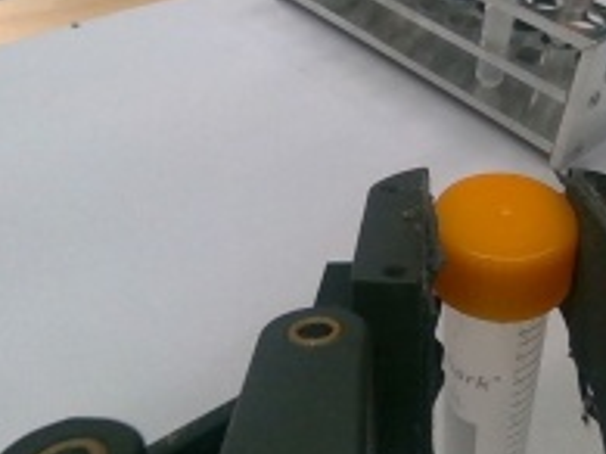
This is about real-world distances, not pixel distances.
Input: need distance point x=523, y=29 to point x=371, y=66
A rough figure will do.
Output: 102 millimeters.
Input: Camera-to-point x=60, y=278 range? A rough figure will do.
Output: 288 millimeters.
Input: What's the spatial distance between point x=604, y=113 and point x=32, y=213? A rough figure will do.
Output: 273 millimeters.
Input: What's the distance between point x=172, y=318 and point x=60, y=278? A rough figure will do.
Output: 51 millimeters.
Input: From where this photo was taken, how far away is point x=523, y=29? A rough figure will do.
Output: 326 millimeters.
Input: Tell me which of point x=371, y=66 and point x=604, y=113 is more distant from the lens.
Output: Point x=371, y=66.
